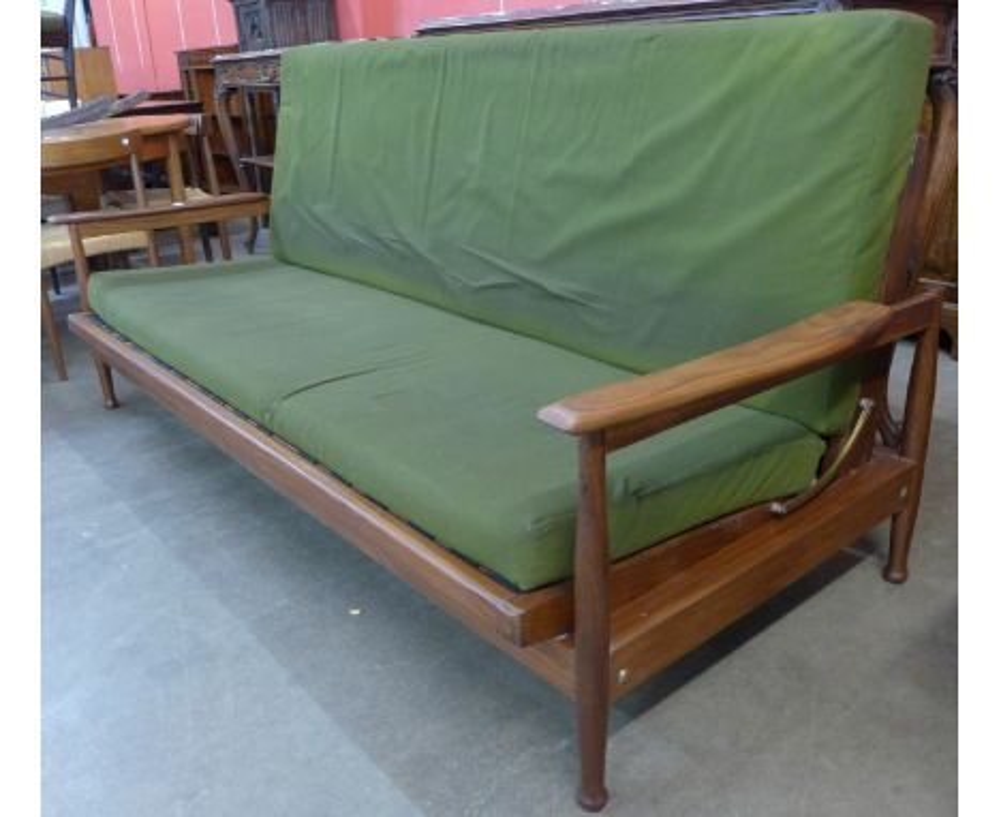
Prompt: Tell me the distance from the camera to the wooden frame. Report lengths in meters.
Response: approx. 2.58 metres

Prompt: Tell me the distance from the camera to the spot at pixel <433, 698>. Report lengths in meters.
Response: approx. 2.78 metres

Prompt: Tell me the distance from the camera to the green back cushion at <612, 178>. Report lengths in meters.
Response: approx. 3.02 metres

Prompt: Tell me the distance from the camera to the tapered wooden leg at <914, 448>. Report lengths in meters.
Response: approx. 2.96 metres

Prompt: Tell me the distance from the camera to the spot at pixel <251, 433>. Report lengths in meters.
Response: approx. 3.14 metres

